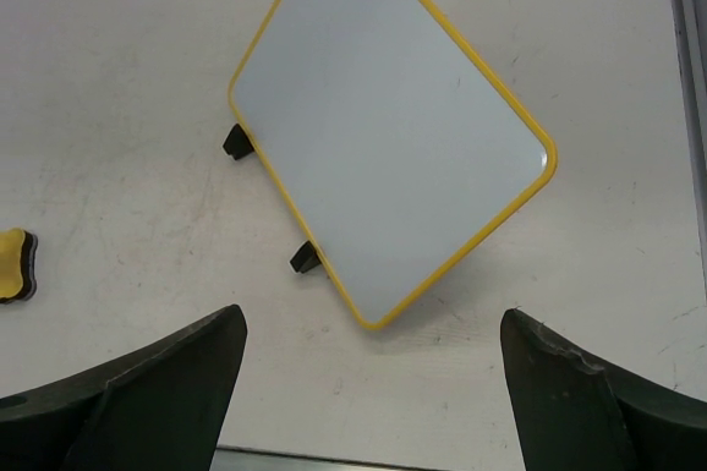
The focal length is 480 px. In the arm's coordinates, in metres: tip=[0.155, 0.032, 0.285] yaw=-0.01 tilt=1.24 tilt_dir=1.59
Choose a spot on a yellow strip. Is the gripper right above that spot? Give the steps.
Yellow strip: at (460, 42)
Going straight down, the gripper lands at: (416, 393)
Gap right in the image ~ 0.042 m
Gap up in the image ~ 0.220 m
Image right, in the arm's axes = (cos(yaw), sin(yaw)) = (cos(-0.01), sin(-0.01)) = (1.000, -0.010)
Image up, in the arm's axes = (-sin(yaw), cos(yaw)) = (0.010, 1.000)
Move = gap right * image right + gap up * image up = 0.042 * (1.000, -0.010) + 0.220 * (0.010, 1.000) = (0.044, 0.220) m
Target = tip + move = (0.155, 0.032) + (0.044, 0.220) = (0.199, 0.252) m
Length of the move = sqrt(0.044**2 + 0.220**2) = 0.224 m
Lined up (within 0.02 m)? 0.224 >= 0.02, so no
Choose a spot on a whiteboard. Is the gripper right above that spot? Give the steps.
Whiteboard: at (398, 149)
Going straight down, the gripper lands at: (416, 393)
Gap right in the image ~ -0.007 m
Gap up in the image ~ 0.172 m
Image right, in the arm's axes = (cos(yaw), sin(yaw)) = (cos(-0.01), sin(-0.01)) = (1.000, -0.010)
Image up, in the arm's axes = (-sin(yaw), cos(yaw)) = (0.010, 1.000)
Move = gap right * image right + gap up * image up = -0.007 * (1.000, -0.010) + 0.172 * (0.010, 1.000) = (-0.005, 0.172) m
Target = tip + move = (0.155, 0.032) + (-0.005, 0.172) = (0.150, 0.204) m
Length of the move = sqrt((-0.005)**2 + 0.172**2) = 0.172 m
Lined up (within 0.02 m)? 0.172 >= 0.02, so no
